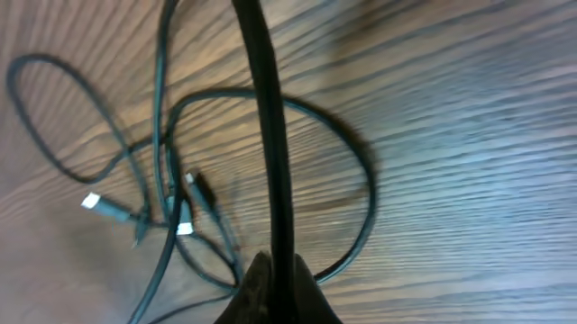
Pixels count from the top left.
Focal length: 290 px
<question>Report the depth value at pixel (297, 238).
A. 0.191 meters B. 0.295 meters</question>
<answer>A</answer>
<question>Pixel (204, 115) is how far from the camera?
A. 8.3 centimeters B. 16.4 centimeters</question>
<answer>B</answer>
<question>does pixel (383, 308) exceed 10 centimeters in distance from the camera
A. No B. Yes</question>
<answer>B</answer>
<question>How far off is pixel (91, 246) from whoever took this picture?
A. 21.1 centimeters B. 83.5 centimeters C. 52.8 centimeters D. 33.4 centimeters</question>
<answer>D</answer>
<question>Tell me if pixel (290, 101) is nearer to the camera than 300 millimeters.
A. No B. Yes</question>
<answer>B</answer>
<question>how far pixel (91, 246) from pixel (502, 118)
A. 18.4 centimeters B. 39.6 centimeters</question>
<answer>B</answer>
